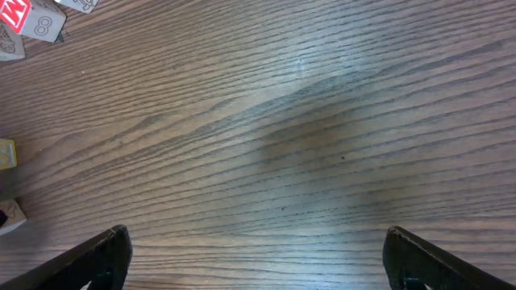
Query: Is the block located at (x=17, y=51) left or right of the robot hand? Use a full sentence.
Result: Horizontally, the block located at (x=17, y=51) is offset from the gripper to the left.
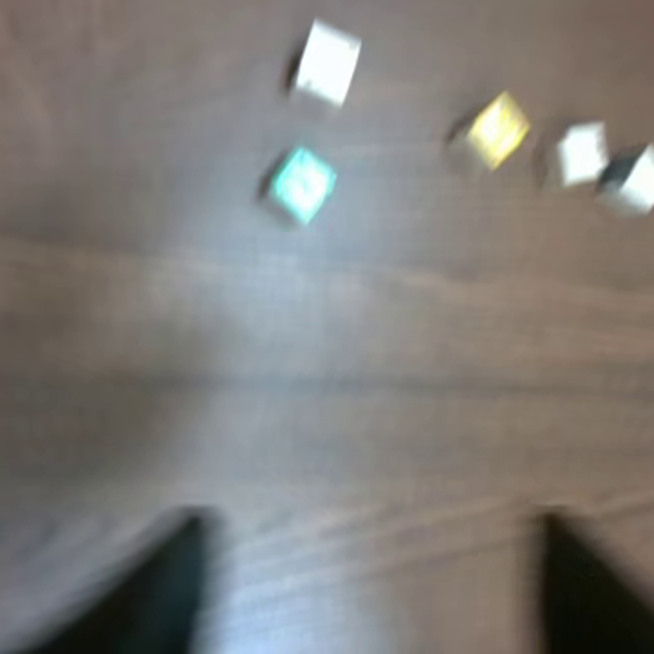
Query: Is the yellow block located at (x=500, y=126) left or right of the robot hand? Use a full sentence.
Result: Horizontally, the yellow block located at (x=500, y=126) is offset from the gripper to the right.
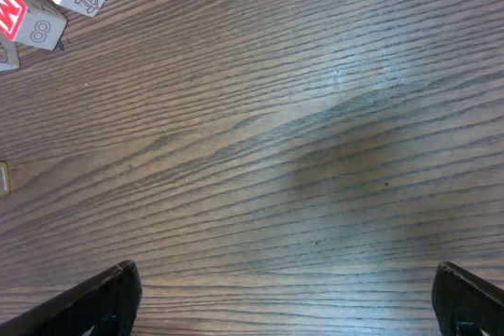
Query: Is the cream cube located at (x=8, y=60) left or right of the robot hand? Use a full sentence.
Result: Horizontally, the cream cube located at (x=8, y=60) is offset from the gripper to the left.
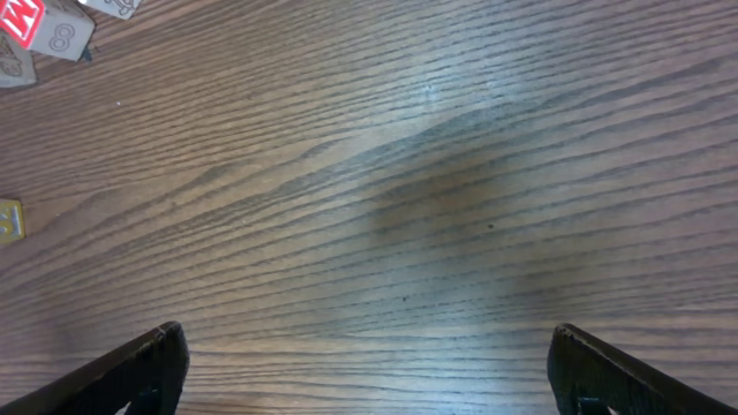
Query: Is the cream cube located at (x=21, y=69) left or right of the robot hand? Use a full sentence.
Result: Horizontally, the cream cube located at (x=21, y=69) is offset from the gripper to the left.
